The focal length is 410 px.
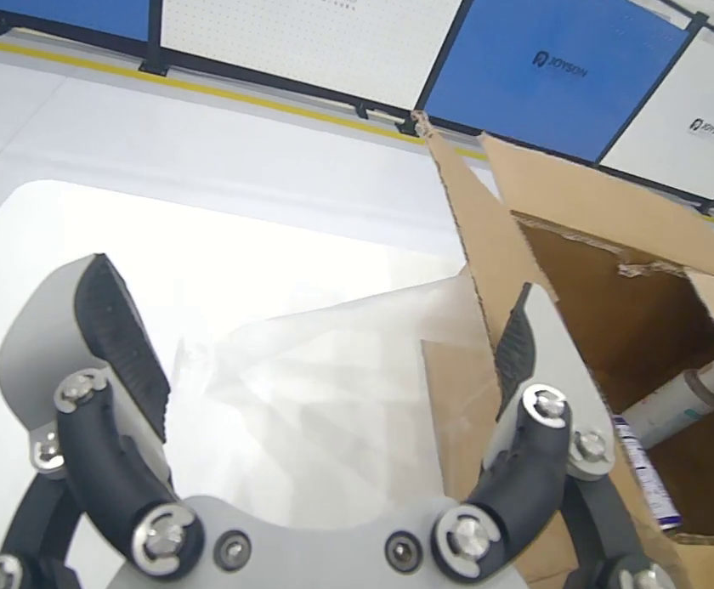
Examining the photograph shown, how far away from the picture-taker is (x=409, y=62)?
7.275 ft

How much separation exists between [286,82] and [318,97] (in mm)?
217

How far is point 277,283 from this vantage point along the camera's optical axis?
0.420 meters

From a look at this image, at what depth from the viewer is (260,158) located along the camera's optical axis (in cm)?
171.3

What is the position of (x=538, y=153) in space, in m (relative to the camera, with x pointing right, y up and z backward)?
(0.186, 0.145, -0.422)

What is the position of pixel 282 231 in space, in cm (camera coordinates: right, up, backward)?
(-8.8, 7.6, -47.9)

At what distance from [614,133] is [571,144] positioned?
0.301 metres

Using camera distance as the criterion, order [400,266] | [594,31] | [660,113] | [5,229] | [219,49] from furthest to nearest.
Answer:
[660,113], [594,31], [219,49], [400,266], [5,229]

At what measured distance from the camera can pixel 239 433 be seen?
0.303 metres

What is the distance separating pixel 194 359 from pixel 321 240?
22.4cm

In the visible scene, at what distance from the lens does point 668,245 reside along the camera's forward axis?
39.6 centimetres

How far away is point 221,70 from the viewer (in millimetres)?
2002

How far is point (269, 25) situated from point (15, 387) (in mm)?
2325

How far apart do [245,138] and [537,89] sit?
185.6 centimetres

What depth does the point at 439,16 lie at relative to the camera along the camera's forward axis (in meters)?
2.063

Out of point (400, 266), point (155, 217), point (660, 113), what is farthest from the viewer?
point (660, 113)

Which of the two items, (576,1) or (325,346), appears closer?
(325,346)

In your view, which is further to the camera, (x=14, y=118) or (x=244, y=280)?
(x=14, y=118)

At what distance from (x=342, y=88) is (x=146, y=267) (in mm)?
2218

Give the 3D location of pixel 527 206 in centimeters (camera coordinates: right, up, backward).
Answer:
(14.2, 7.4, -34.8)

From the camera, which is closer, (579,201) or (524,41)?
(579,201)

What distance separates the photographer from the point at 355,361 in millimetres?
389

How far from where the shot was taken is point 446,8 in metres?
2.040
